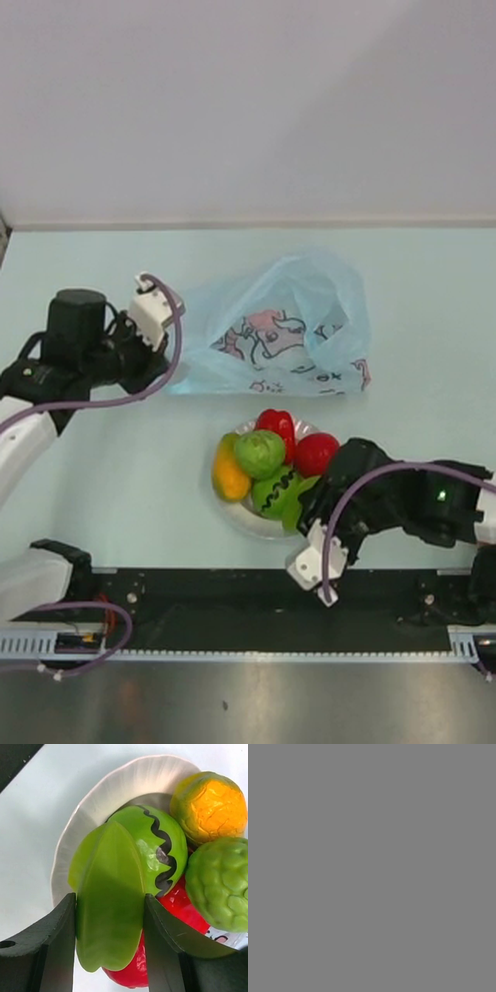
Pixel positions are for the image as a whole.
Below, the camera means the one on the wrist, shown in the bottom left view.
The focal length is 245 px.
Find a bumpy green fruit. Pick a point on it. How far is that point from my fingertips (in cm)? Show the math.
Where the fingertips would meet: at (110, 898), depth ≈ 14.9 cm
Bumpy green fruit: at (238, 881), depth ≈ 16.0 cm
Ahead = object depth − fingertip depth = 16.0 − 14.9 = 1.1 cm
Right of the fingertips ≈ 8.4 cm
Down from the fingertips ≈ -1.0 cm
Total distance = √(ahead² + right² + down²) = √(1.1² + 8.4² + (-1.0)²) = 8.5 cm
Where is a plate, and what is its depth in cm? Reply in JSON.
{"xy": [104, 794], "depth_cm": 18.5}
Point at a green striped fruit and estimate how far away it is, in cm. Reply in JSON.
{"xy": [160, 844], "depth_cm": 17.7}
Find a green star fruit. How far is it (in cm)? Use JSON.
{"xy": [110, 875], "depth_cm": 13.1}
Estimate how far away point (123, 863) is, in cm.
13.2
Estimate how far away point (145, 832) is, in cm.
17.7
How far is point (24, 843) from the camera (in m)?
0.204
